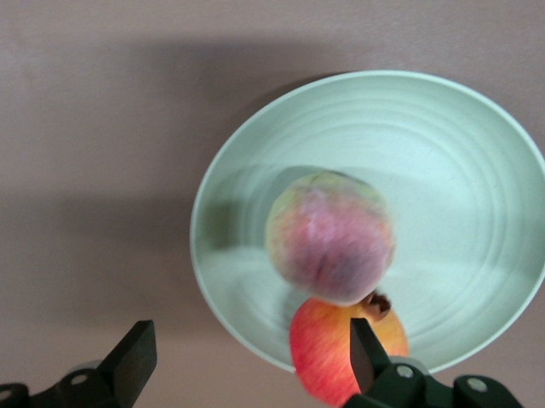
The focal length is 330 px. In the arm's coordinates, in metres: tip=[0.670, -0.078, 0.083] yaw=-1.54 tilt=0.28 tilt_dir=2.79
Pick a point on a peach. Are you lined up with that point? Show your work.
Peach: at (329, 237)
Where the gripper would land: (270, 247)
Offset right in the image ≈ 0.037 m
Offset up in the image ≈ 0.037 m
Image right, in the arm's axes = (cos(yaw), sin(yaw)) = (cos(-1.54), sin(-1.54)) = (0.031, -1.000)
Image up, in the arm's axes = (-sin(yaw), cos(yaw)) = (1.000, 0.031)
Move = offset right * image right + offset up * image up = 0.037 * (0.031, -1.000) + 0.037 * (1.000, 0.031) = (0.038, -0.036) m
Goal = tip + move = (0.670, -0.078) + (0.038, -0.036) = (0.708, -0.114) m
Length of the move = sqrt(0.038^2 + (-0.036)^2) = 0.052 m
Lined up (within 0.02 m)? 0.052 >= 0.02, so no
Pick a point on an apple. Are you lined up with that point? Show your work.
Apple: at (336, 352)
Where the gripper would land: (270, 247)
Offset right in the image ≈ 0.047 m
Offset up in the image ≈ -0.042 m
Image right, in the arm's axes = (cos(yaw), sin(yaw)) = (cos(-1.54), sin(-1.54)) = (0.031, -1.000)
Image up, in the arm's axes = (-sin(yaw), cos(yaw)) = (1.000, 0.031)
Move = offset right * image right + offset up * image up = 0.047 * (0.031, -1.000) + (-0.042) * (1.000, 0.031) = (-0.041, -0.048) m
Goal = tip + move = (0.670, -0.078) + (-0.041, -0.048) = (0.629, -0.126) m
Length of the move = sqrt((-0.041)^2 + (-0.048)^2) = 0.063 m
Lined up (within 0.02 m)? 0.063 >= 0.02, so no
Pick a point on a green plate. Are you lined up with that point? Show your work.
Green plate: at (461, 161)
Where the gripper would land: (270, 247)
Offset right in the image ≈ 0.120 m
Offset up in the image ≈ 0.065 m
Image right, in the arm's axes = (cos(yaw), sin(yaw)) = (cos(-1.54), sin(-1.54)) = (0.031, -1.000)
Image up, in the arm's axes = (-sin(yaw), cos(yaw)) = (1.000, 0.031)
Move = offset right * image right + offset up * image up = 0.120 * (0.031, -1.000) + 0.065 * (1.000, 0.031) = (0.069, -0.118) m
Goal = tip + move = (0.670, -0.078) + (0.069, -0.118) = (0.739, -0.196) m
Length of the move = sqrt(0.069^2 + (-0.118)^2) = 0.137 m
Lined up (within 0.02 m)? 0.137 >= 0.02, so no
